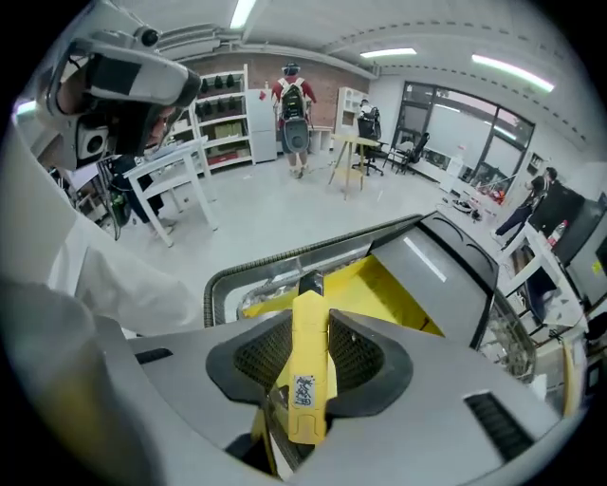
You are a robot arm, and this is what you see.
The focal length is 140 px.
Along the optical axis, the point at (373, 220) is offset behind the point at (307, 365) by 54.5 inches.
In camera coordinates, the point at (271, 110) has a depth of 83.4 inches.
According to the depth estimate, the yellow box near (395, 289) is 8.3 inches from the camera.
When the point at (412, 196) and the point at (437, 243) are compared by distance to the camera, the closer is the point at (437, 243).
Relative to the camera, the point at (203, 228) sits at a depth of 49.4 inches.
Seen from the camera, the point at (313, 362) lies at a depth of 3.5 inches.
